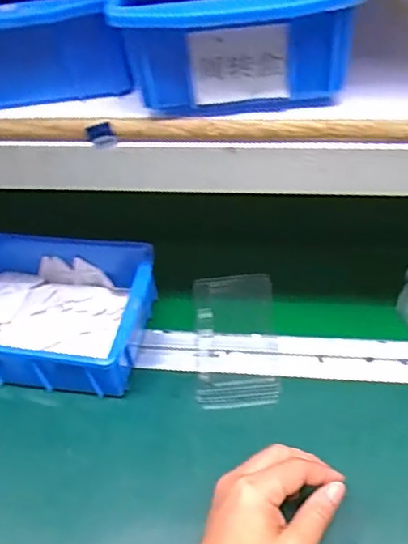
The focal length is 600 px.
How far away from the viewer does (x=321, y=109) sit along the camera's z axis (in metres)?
0.378

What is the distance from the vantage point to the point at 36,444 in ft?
1.644

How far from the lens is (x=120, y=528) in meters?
0.459

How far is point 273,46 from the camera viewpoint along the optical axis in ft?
1.127

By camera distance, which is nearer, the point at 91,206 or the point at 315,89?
the point at 315,89

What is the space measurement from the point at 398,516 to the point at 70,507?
0.261m

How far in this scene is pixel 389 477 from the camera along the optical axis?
438 millimetres

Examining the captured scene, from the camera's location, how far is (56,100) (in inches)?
15.81

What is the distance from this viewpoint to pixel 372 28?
0.465 meters

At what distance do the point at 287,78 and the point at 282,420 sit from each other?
0.867ft

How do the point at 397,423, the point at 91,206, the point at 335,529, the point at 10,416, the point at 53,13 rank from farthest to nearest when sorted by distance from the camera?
1. the point at 91,206
2. the point at 10,416
3. the point at 397,423
4. the point at 335,529
5. the point at 53,13

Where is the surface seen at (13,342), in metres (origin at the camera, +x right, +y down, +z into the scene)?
(-0.170, 0.064, 0.535)

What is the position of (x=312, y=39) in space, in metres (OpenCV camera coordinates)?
(0.058, -0.122, 0.338)

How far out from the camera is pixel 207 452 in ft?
1.592

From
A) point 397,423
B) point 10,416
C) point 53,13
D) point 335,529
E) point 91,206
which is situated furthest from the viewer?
point 91,206

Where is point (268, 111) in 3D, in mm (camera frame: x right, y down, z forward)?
(39, -95, 378)

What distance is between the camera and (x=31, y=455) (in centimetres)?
49.4

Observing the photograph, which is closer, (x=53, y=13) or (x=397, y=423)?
(x=53, y=13)

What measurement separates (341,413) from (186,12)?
12.29 inches

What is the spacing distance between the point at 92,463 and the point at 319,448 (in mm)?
191

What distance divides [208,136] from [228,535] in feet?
0.814

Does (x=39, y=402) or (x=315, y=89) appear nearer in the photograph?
(x=315, y=89)

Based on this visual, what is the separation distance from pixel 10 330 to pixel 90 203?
6.83 inches
